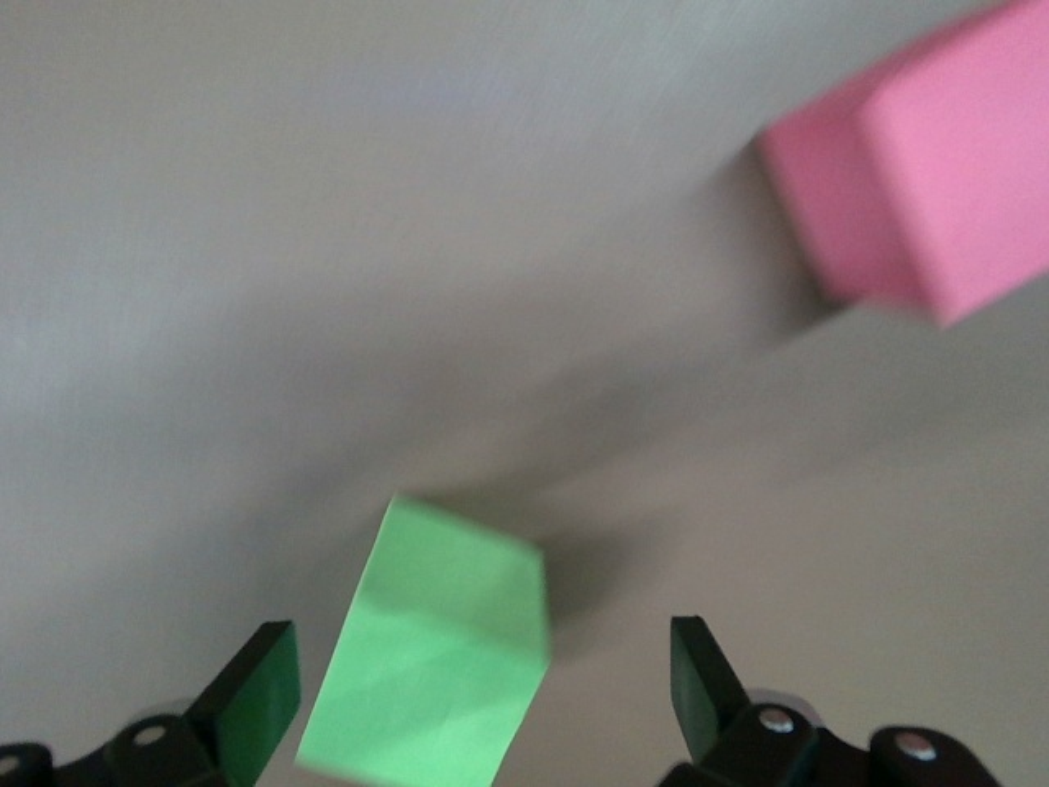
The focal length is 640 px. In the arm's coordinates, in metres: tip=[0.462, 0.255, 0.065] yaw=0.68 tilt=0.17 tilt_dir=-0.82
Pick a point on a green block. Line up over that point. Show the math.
Green block: at (435, 664)
Spot straight below the gripper: (494, 505)
Gap right in the image ≈ -0.015 m
Gap up in the image ≈ -0.017 m
Image right, in the arm's axes = (cos(yaw), sin(yaw)) = (cos(0.68), sin(0.68)) = (0.778, 0.629)
Image up, in the arm's axes = (-sin(yaw), cos(yaw)) = (-0.629, 0.778)
Move = gap right · image right + gap up · image up = -0.015 · (0.778, 0.629) + (-0.017) · (-0.629, 0.778) = (-0.001, -0.023) m
New position = tip + move = (0.462, 0.255) + (-0.001, -0.023) = (0.461, 0.232) m
Length of the move = √((-0.001)² + (-0.023)²) = 0.023 m
Lined up already (within 0.02 m)? 0.023 ≥ 0.02, so no
